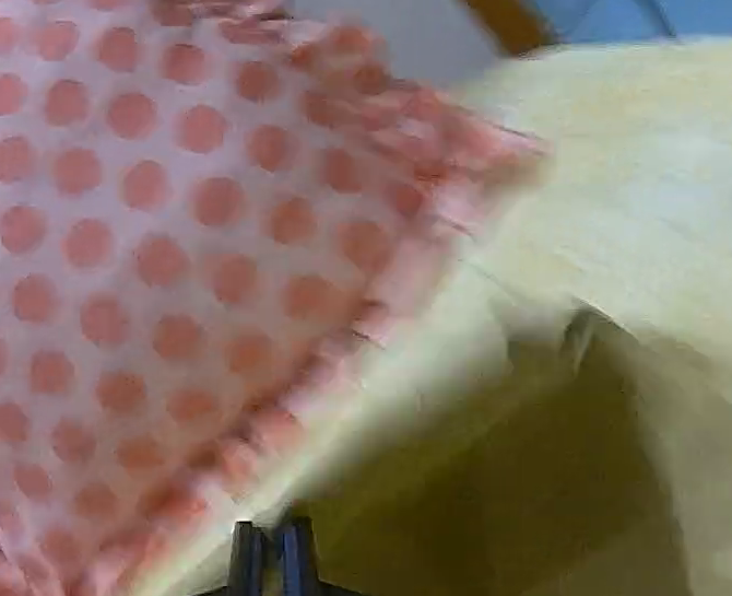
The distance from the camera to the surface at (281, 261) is 36.0 centimetres.
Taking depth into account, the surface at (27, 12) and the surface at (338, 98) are 19.8 centimetres apart.
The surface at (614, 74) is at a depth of 36.9 centimetres.
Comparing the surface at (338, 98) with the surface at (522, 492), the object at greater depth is the surface at (338, 98).
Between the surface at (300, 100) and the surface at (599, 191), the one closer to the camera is the surface at (599, 191).
